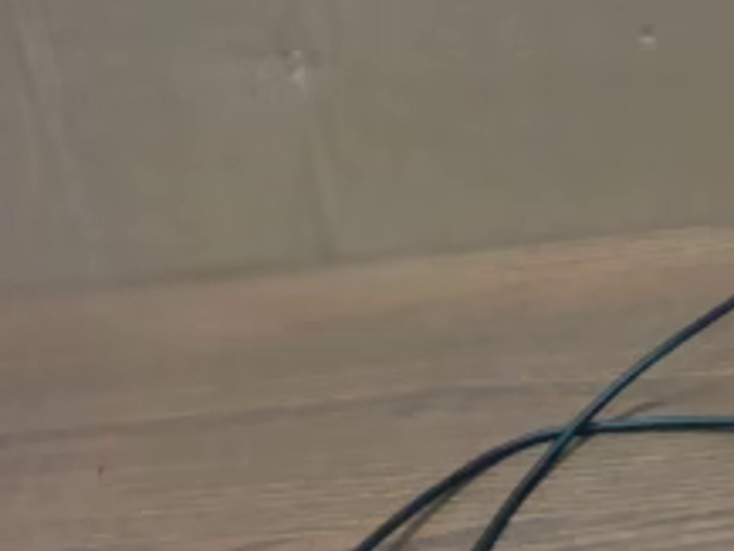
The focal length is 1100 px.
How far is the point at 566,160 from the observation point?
611mm

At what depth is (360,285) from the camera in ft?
2.064

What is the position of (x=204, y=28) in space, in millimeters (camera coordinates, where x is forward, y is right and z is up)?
(626, -83, 133)

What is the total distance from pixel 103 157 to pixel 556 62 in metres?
0.265

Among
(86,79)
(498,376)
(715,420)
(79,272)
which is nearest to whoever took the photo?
(715,420)

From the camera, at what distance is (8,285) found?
0.724 meters

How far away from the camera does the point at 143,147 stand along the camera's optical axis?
2.178 ft

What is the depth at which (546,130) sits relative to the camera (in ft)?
1.987

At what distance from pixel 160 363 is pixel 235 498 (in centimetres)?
14.3

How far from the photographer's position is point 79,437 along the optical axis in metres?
0.540

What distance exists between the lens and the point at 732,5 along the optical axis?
1.814 ft

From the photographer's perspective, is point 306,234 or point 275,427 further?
point 306,234

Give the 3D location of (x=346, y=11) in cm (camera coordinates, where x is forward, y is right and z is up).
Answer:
(60.4, -0.8, 14.1)

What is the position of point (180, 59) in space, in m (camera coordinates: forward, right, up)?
(0.637, -0.096, 0.118)

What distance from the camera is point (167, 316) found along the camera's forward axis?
2.113ft

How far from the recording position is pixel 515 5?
1.905 feet

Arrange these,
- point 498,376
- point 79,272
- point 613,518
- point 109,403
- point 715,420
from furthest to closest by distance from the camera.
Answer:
1. point 79,272
2. point 109,403
3. point 498,376
4. point 715,420
5. point 613,518

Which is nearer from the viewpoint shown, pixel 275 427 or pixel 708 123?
pixel 275 427

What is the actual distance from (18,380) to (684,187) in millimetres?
365

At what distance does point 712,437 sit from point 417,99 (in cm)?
27.2

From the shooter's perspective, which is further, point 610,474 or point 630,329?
point 630,329

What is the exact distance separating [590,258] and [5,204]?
1.125 feet

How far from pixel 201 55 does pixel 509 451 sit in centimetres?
30.3
